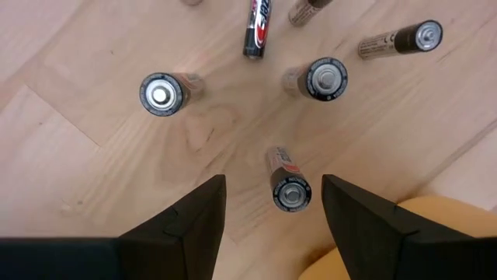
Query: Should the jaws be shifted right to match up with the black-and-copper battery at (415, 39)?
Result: Yes
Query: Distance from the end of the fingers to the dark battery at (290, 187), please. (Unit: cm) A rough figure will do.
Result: 2cm
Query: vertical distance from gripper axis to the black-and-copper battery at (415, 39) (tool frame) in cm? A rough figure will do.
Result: Up 6cm
